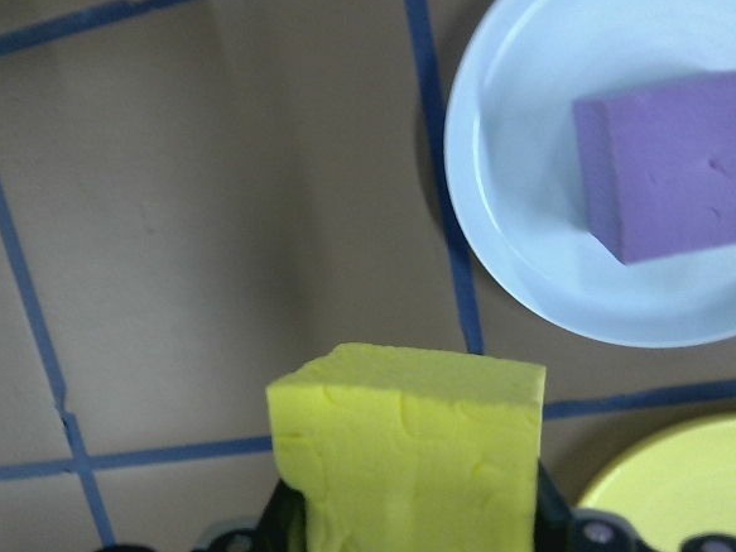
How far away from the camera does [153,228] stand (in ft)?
1.007

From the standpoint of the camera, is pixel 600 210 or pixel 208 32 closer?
pixel 600 210

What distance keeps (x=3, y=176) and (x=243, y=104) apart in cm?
14.2

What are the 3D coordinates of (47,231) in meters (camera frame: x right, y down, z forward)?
(-0.174, -0.024, 0.317)

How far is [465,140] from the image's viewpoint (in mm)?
267

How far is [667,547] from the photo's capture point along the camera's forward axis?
0.305 m

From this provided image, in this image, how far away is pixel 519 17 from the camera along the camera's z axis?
0.251m

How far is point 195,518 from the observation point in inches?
13.79

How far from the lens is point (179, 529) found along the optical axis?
35.5 centimetres

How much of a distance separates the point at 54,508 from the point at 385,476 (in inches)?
12.79

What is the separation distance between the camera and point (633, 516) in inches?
11.91

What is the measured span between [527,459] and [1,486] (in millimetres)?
372

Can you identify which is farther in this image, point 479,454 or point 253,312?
point 253,312

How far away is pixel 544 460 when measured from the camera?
0.307 metres

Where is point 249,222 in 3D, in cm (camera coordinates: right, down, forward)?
(-6.1, -2.7, 29.8)

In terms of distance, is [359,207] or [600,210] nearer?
[600,210]

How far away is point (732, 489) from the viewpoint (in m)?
0.291

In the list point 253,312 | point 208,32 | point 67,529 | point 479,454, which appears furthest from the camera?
point 67,529

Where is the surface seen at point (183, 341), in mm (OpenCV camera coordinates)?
(-101, 36, 321)

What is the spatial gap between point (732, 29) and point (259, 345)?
264 millimetres

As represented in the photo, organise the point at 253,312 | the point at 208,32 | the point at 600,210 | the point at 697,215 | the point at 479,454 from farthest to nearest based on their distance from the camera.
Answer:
the point at 253,312 > the point at 208,32 > the point at 600,210 > the point at 697,215 > the point at 479,454

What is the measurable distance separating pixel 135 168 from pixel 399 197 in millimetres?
137

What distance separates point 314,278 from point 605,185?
14.5 cm
